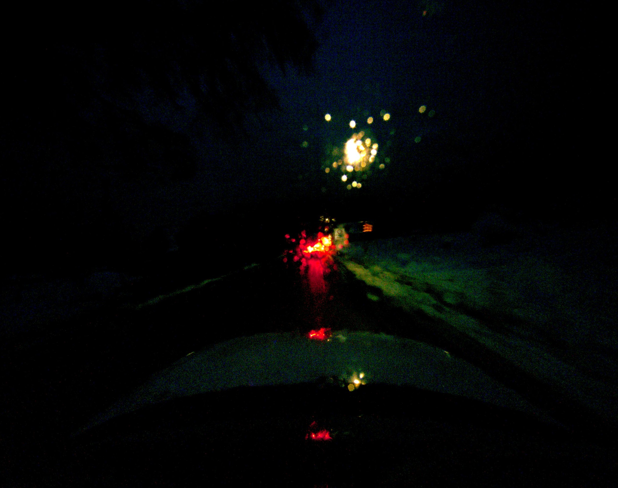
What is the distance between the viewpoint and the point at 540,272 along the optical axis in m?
9.41

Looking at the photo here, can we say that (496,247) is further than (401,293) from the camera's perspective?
Yes

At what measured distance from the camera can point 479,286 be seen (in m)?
8.57

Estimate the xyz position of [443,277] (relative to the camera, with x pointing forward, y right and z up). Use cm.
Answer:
(1090, 615, -161)

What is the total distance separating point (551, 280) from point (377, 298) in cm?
674

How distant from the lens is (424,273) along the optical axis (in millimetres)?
12362

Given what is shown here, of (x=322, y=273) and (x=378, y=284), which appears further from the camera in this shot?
(x=322, y=273)

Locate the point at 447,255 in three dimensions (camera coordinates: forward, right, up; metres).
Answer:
(18.64, 10.79, -0.98)

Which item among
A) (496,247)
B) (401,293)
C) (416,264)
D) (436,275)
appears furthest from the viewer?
(496,247)

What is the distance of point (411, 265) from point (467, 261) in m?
3.19

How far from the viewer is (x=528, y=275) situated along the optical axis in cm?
912

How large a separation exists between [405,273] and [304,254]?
577 inches

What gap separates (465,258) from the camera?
51.9ft

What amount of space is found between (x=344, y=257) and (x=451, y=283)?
47.8ft

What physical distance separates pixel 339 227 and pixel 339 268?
5008 mm

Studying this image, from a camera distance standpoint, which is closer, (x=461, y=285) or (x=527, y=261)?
(x=461, y=285)

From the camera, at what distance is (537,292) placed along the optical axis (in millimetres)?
6931

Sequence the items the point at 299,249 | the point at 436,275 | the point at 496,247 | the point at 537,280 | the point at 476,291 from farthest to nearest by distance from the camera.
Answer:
the point at 299,249 → the point at 496,247 → the point at 436,275 → the point at 537,280 → the point at 476,291

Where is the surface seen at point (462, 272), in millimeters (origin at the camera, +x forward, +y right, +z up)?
(11248, 7268, -1429)

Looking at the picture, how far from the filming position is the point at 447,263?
14.7 meters

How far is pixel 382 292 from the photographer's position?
280 inches

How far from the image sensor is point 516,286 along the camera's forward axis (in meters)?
7.91

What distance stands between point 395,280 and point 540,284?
4.60 meters
